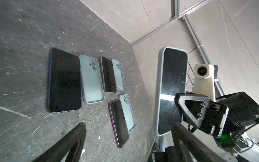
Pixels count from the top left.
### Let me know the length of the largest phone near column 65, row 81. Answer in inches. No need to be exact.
Around 6 in.

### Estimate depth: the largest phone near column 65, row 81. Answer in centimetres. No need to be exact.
Around 22 cm.

